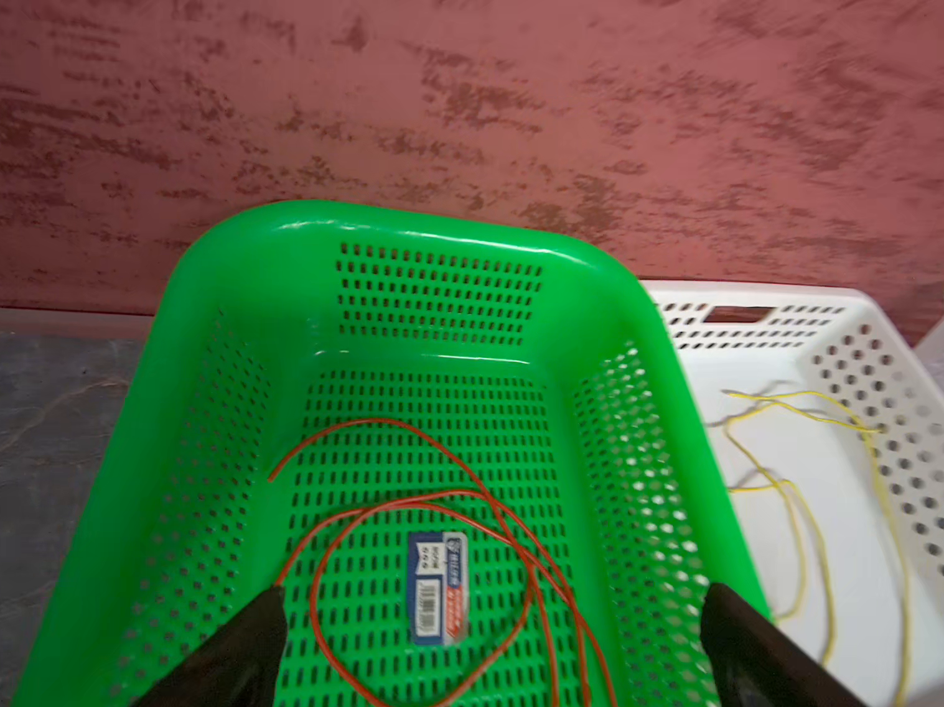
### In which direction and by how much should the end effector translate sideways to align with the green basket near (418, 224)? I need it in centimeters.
My estimate is 4.5 centimeters left.

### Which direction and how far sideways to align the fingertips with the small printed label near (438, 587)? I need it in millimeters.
Roughly 32 millimeters left.

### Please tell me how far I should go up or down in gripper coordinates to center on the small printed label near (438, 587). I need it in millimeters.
It's 123 millimeters down.

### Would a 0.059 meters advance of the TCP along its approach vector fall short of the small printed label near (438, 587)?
yes

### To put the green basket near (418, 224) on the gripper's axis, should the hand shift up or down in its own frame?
It's up.

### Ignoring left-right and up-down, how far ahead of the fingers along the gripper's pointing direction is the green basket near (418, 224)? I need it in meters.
0.199 meters ahead.

